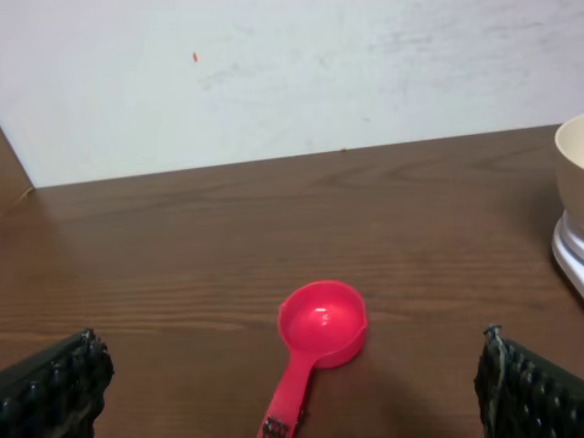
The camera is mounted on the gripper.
Q: Does the red scoop lie left or right of the jaws?
A: Right
Q: Robot, how far forward along the approach axis is the red scoop from your fingertips?
A: 17.0 cm
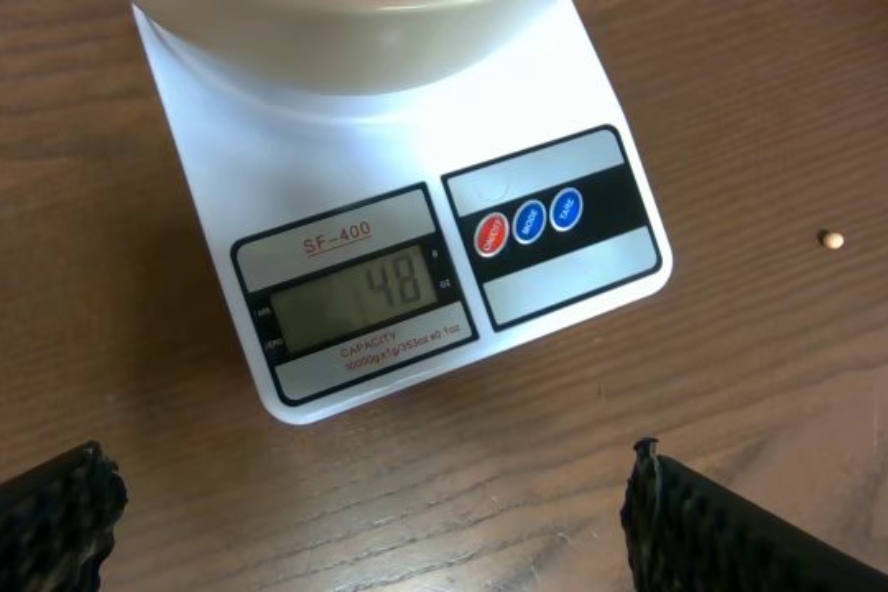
Q: Does the white scale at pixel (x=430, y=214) lie left or right of the jaws?
A: Right
Q: Robot, how far forward along the approach axis is the white scale from your fingertips?
A: 9.8 cm
